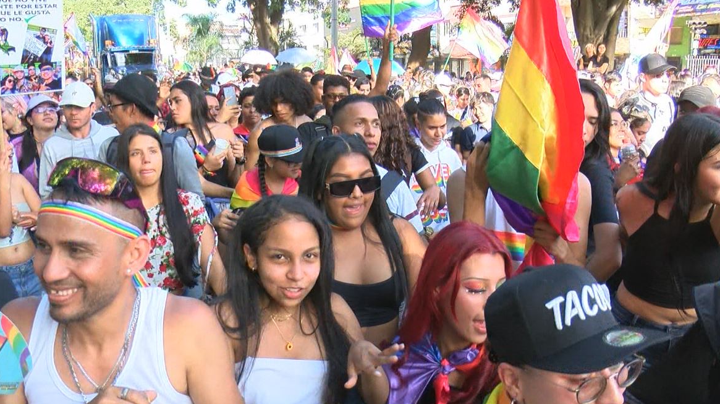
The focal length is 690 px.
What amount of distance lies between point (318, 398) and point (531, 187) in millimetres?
1222

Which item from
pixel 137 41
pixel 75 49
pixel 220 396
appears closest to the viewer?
pixel 220 396

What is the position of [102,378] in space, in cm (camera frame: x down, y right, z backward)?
(50, -73, -192)

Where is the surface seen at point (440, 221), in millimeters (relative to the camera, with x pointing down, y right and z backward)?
(144, 591, -5017)

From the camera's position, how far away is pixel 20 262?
4.35 m

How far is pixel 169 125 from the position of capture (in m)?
7.00

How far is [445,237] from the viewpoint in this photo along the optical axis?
2460 millimetres

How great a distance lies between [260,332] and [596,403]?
1.19m

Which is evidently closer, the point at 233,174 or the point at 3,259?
the point at 3,259

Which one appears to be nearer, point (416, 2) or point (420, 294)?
point (420, 294)

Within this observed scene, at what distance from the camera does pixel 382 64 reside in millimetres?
6358

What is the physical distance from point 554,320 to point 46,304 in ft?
4.71

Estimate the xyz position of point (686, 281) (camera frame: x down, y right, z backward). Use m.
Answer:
(0.35, 1.43, -3.04)

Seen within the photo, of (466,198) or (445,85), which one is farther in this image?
(445,85)

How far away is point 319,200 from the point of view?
10.5ft

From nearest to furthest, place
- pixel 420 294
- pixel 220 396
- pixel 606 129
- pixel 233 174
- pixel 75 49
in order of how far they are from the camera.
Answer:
1. pixel 220 396
2. pixel 420 294
3. pixel 606 129
4. pixel 233 174
5. pixel 75 49

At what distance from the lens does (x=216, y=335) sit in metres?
2.05

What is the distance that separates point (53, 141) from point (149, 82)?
3.01ft

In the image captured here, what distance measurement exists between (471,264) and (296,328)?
689 millimetres

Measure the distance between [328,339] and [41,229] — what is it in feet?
3.60

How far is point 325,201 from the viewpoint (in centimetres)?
318

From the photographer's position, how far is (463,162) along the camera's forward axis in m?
6.98

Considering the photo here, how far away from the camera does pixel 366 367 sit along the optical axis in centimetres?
221
